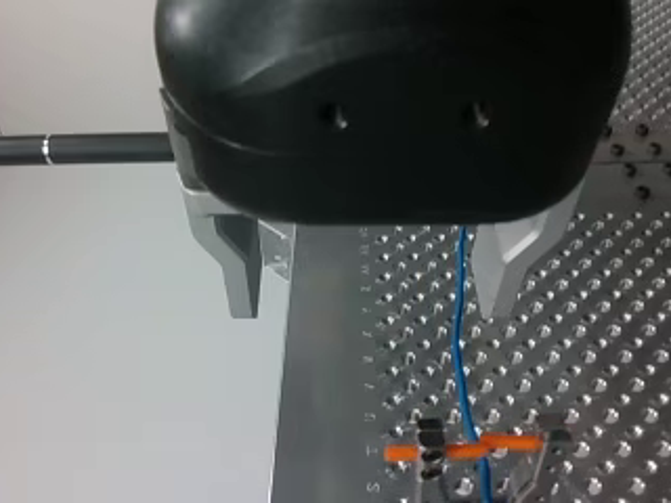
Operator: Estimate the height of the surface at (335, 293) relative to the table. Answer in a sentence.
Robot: It's 0 mm up.
